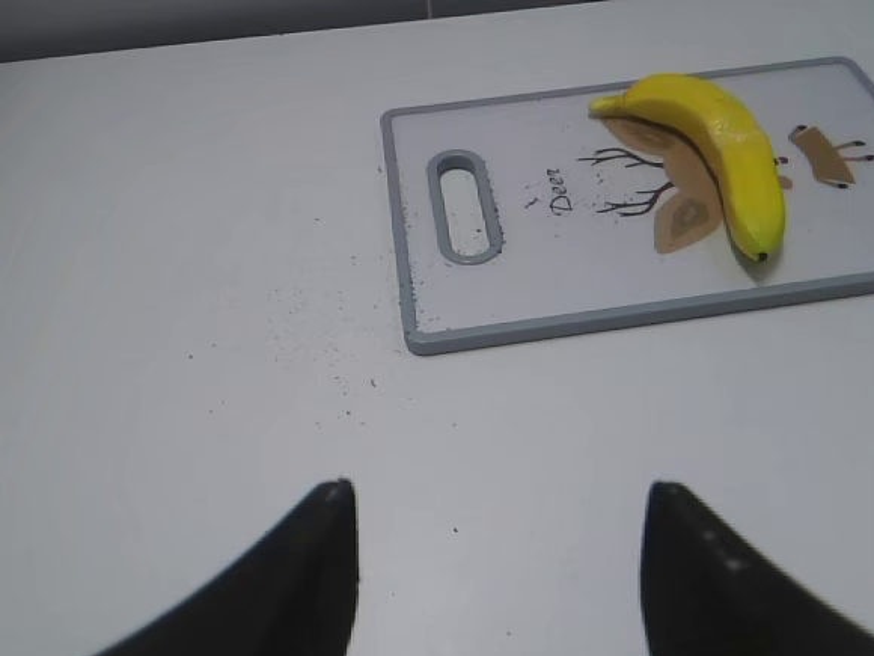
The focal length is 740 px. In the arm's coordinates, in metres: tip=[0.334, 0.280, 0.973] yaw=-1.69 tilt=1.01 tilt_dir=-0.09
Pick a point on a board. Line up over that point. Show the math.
Board: pixel (498, 318)
Going straight down, the gripper lands: below the image
Error right in the image: about -0.007 m
Error up in the image: about 0.224 m
Image right, in the arm's axes = (cos(yaw), sin(yaw)) = (cos(-1.69), sin(-1.69)) = (-0.119, -0.993)
Image up, in the arm's axes = (-sin(yaw), cos(yaw)) = (0.993, -0.119)
Move = error right * image right + error up * image up = -0.007 * (-0.119, -0.993) + 0.224 * (0.993, -0.119) = (0.223, -0.020) m
Goal = tip + move = (0.334, 0.280) + (0.223, -0.020) = (0.557, 0.260) m
Distance to move = sqrt(0.223^2 + (-0.020)^2) = 0.224 m
Lined up before the move (within 0.02 m)? 0.224 >= 0.02, so no
